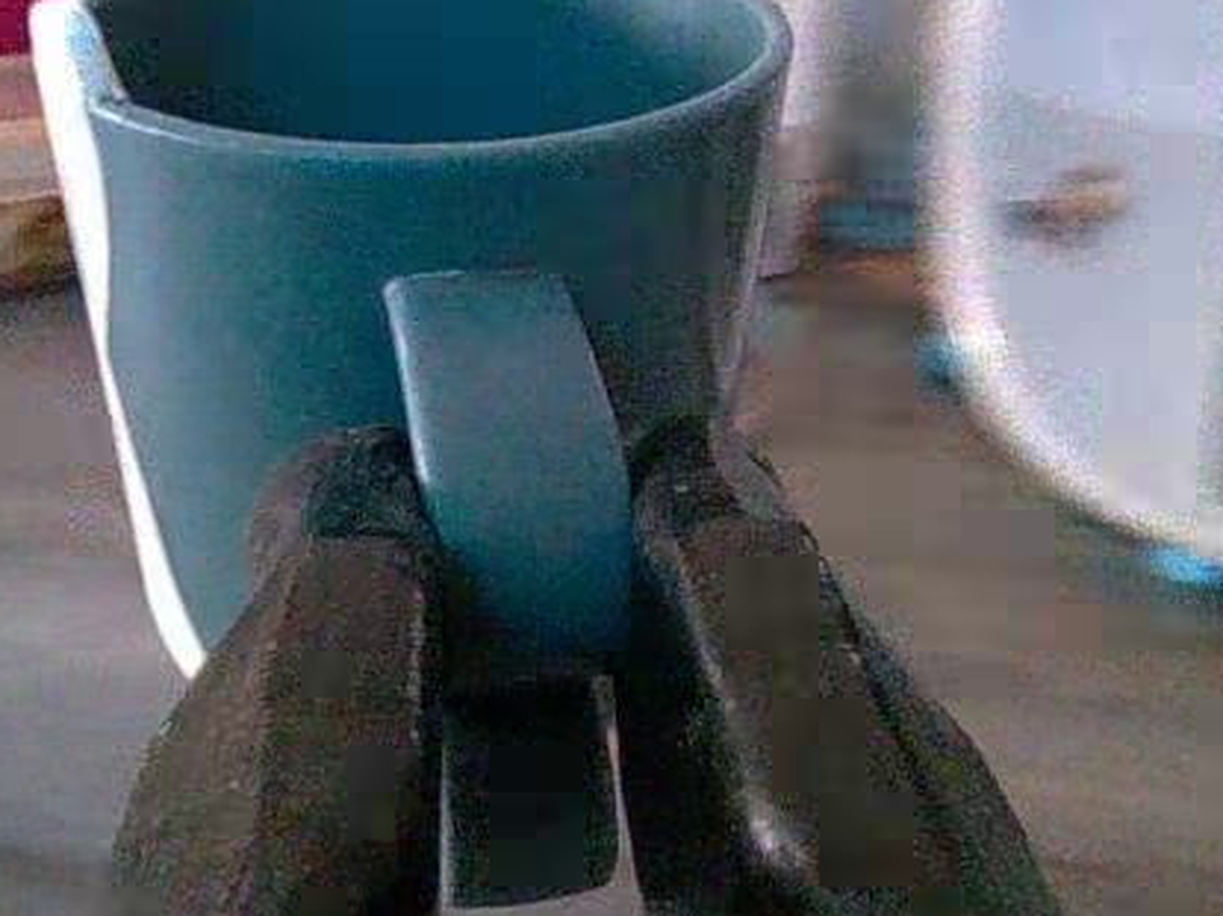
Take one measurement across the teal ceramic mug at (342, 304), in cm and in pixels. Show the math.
True size ≈ 6.9 cm
Endpoints: (85, 286), (734, 333)
Size in the image = √((734 − 85)² + (333 − 286)²) = 651 px
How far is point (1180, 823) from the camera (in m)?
0.233
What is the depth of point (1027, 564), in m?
0.316
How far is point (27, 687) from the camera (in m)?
0.263
